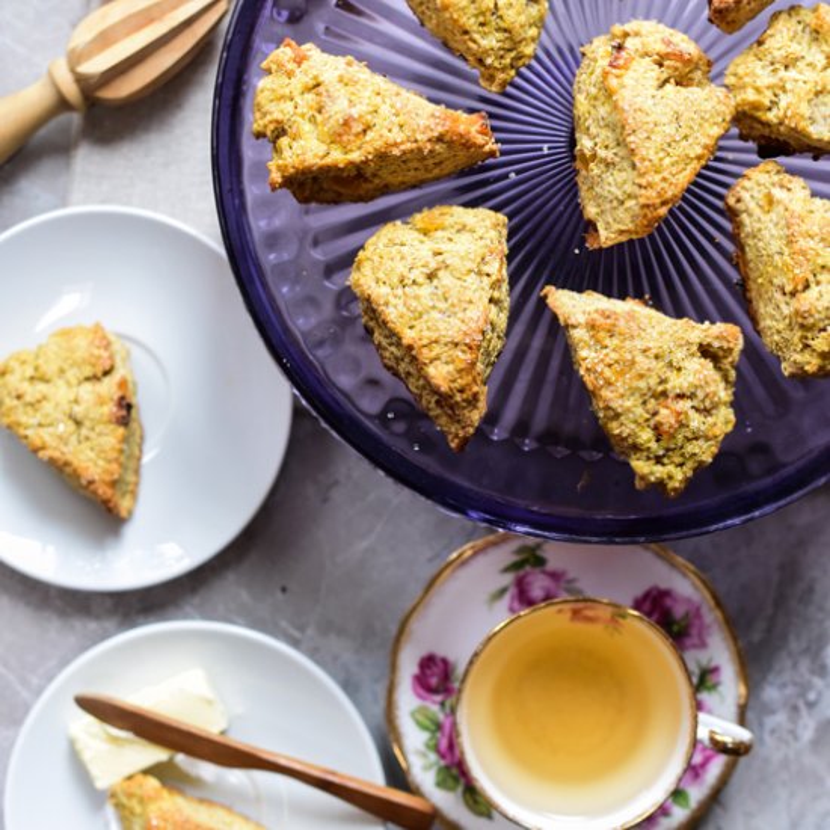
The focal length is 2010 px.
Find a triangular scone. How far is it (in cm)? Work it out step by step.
Location: (438, 310)
Endpoints: (429, 210), (453, 448)
Size in pixels = sqrt((453 - 429)**2 + (448 - 210)**2) = 239 px
Real size ~ 7.8 cm
Distance from the camera = focal length * real size / size in pixels = 2010 * 7.8 / 239 = 65.6 cm
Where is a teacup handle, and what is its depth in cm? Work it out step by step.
Location: (723, 735)
Endpoints: (697, 723), (750, 747)
Size in pixels = sqrt((750 - 697)**2 + (747 - 723)**2) = 58 px
Real size ~ 2.2 cm
Distance from the camera = focal length * real size / size in pixels = 2010 * 2.2 / 58 = 76.2 cm
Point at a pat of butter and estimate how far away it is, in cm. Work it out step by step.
Location: (133, 750)
Endpoints: (83, 764), (212, 690)
Size in pixels = sqrt((212 - 83)**2 + (764 - 690)**2) = 149 px
Real size ~ 5.8 cm
Distance from the camera = focal length * real size / size in pixels = 2010 * 5.8 / 149 = 78.2 cm
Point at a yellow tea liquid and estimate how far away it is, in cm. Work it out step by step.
Location: (574, 713)
Endpoints: (462, 734), (688, 691)
Size in pixels = sqrt((688 - 462)**2 + (734 - 691)**2) = 230 px
Real size ~ 8.8 cm
Distance from the camera = focal length * real size / size in pixels = 2010 * 8.8 / 230 = 76.9 cm
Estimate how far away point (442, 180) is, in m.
0.682
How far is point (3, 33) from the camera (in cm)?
79.3
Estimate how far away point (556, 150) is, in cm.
67.5
